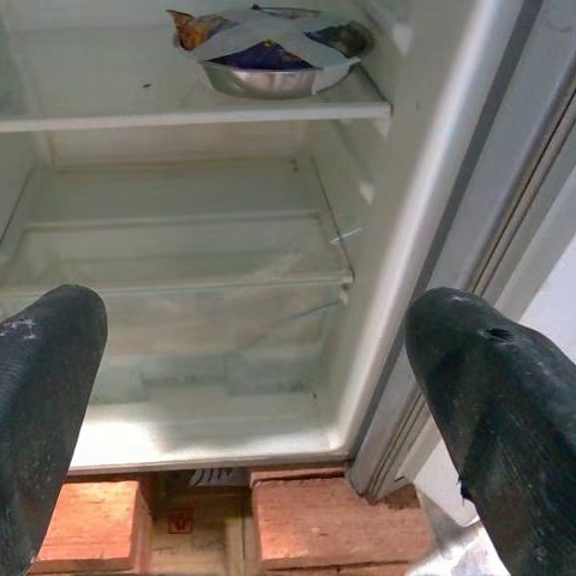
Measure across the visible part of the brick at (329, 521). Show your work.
Physical size: about 20.9 cm
Edges: (256, 525), (425, 518)
Size in the image = sqrt((425 - 256)^2 + (525 - 518)^2) = 169 px
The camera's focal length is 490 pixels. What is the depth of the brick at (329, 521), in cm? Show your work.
Depth = focal length * physical size / size in the image = 490 * 20.9 / 169 = 60.6 cm
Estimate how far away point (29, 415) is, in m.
0.064
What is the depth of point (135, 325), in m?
0.539
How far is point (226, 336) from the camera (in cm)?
56.4
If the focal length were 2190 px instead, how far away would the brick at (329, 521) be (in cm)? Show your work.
Depth = focal length * physical size / size in the image = 2190 * 20.9 / 169 = 270.8 cm
